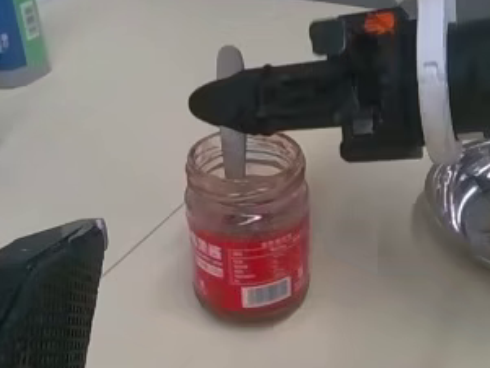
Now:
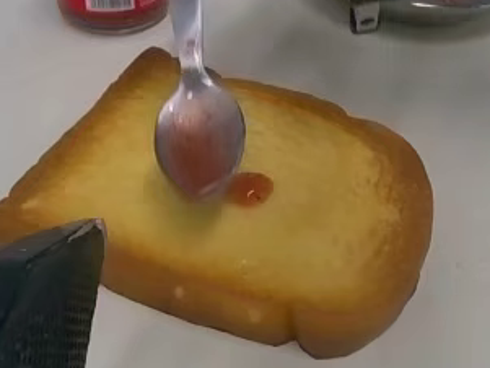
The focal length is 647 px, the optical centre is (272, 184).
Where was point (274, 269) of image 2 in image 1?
out of view
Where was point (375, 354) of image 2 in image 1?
out of view
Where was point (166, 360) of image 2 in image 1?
out of view
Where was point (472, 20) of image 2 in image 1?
out of view
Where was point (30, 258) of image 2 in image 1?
on the gripper
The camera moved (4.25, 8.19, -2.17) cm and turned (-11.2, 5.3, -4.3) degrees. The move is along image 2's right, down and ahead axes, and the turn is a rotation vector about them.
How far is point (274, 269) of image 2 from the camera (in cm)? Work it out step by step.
Same point in image 1: out of view, so can't triangulate
Depth: about 21.4 cm
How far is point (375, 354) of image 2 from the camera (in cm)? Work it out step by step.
Same point in image 1: out of view, so can't triangulate
Depth: about 21.4 cm
